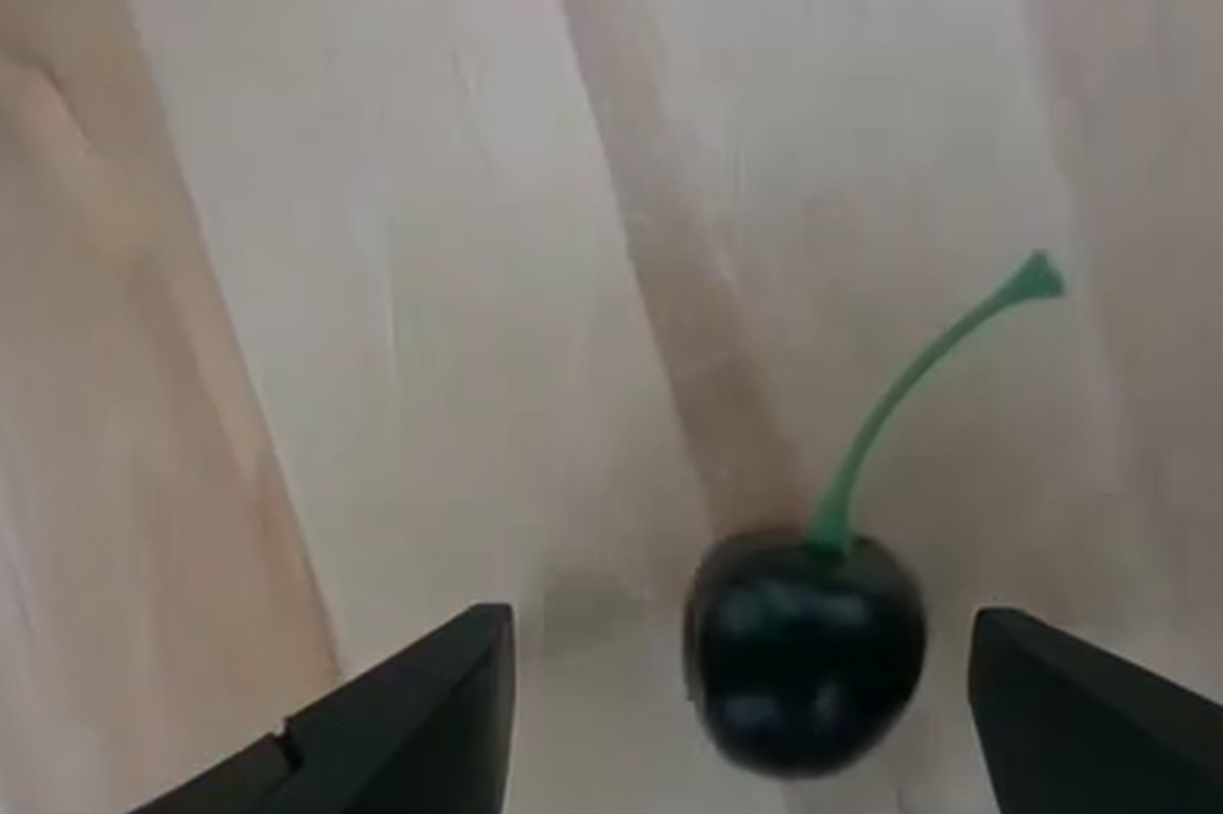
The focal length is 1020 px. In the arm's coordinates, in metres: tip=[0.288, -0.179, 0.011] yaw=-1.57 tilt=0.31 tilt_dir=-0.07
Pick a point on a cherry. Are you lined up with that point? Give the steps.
Cherry: pixel (803, 645)
Spot straight below the gripper: (740, 635)
Error right in the image ≈ 0.007 m
Error up in the image ≈ -0.001 m
Image right, in the arm's axes = (cos(yaw), sin(yaw)) = (cos(-1.57), sin(-1.57)) = (0.001, -1.000)
Image up, in the arm's axes = (-sin(yaw), cos(yaw)) = (1.000, 0.001)
Move = error right * image right + error up * image up = 0.007 * (0.001, -1.000) + (-0.001) * (1.000, 0.001) = (-0.001, -0.007) m
Target = tip + move = (0.288, -0.179) + (-0.001, -0.007) = (0.287, -0.186) m
Distance to move = sqrt((-0.001)^2 + (-0.007)^2) = 0.007 m
Lined up (within 0.02 m)? 0.007 < 0.02, so yes
